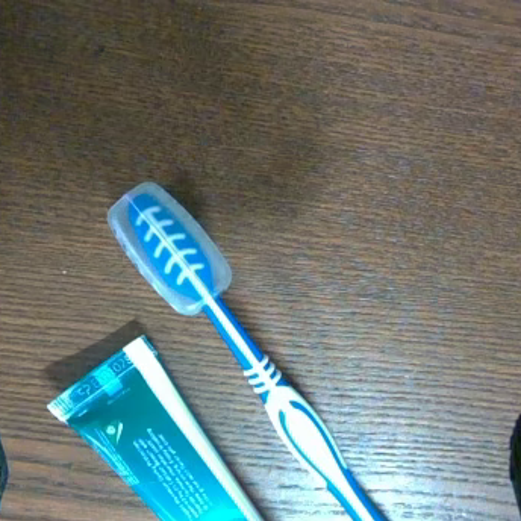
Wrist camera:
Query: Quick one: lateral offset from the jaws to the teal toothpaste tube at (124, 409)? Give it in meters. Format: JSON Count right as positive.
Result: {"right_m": -0.034}
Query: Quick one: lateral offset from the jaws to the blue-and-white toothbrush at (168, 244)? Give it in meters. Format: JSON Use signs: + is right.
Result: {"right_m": -0.019}
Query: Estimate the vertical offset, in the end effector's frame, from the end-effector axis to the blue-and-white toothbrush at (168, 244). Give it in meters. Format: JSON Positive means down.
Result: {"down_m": -0.024}
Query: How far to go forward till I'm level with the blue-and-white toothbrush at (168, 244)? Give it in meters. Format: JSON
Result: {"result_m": 0.047}
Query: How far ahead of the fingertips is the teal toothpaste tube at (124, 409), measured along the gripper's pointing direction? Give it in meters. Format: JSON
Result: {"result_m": 0.043}
